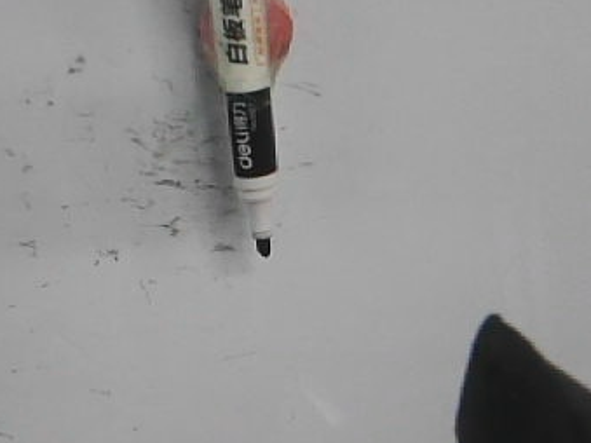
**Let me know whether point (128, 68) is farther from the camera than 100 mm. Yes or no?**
yes

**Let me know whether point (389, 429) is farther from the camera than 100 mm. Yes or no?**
yes

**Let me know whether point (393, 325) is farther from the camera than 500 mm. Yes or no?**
no

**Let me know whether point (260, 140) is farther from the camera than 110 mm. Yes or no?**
yes

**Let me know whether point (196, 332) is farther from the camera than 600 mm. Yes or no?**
no

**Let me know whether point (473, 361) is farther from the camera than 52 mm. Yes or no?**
yes

